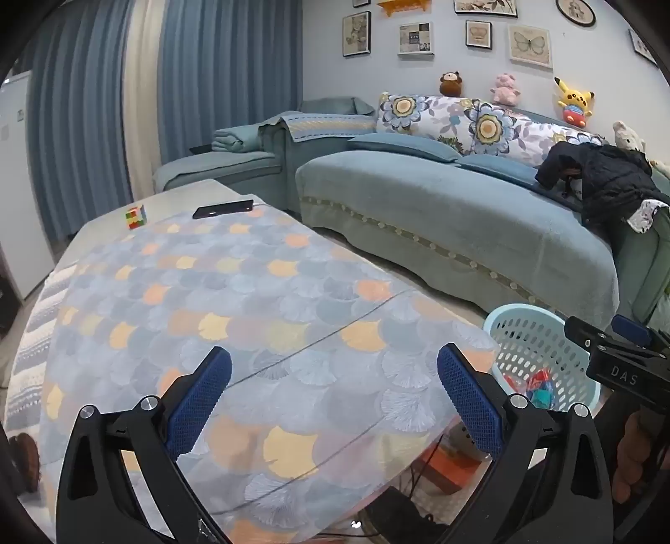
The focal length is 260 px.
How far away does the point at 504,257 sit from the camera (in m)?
0.671

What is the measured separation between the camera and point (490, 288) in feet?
2.459

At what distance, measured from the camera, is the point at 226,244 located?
454 millimetres

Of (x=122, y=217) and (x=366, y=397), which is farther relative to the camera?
(x=122, y=217)

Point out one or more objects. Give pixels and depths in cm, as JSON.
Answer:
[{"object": "dark phone", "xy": [223, 208], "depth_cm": 60.5}, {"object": "pale blue basket", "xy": [540, 335], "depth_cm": 38.4}, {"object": "patterned counter", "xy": [235, 301], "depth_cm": 31.4}, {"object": "puzzle cube", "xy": [135, 216], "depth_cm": 58.0}]

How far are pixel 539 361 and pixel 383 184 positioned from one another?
0.795m

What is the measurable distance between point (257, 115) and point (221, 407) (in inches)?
101.77

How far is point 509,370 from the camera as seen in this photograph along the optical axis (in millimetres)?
442

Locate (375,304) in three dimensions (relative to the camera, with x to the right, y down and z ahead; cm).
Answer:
(5.1, 3.4, 31.1)

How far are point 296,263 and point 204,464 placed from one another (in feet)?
0.997

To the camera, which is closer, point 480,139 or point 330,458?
point 330,458

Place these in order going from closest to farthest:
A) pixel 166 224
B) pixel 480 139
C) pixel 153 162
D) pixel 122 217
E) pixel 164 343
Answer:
pixel 164 343, pixel 166 224, pixel 122 217, pixel 480 139, pixel 153 162

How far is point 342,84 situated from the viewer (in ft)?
5.978

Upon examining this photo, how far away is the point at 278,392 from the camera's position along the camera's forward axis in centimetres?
20.9

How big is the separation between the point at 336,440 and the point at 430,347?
5.44 inches

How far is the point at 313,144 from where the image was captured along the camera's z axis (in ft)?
4.199

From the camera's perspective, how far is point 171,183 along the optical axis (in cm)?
102.7

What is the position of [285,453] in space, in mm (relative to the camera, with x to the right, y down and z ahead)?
(-37, 136, 161)
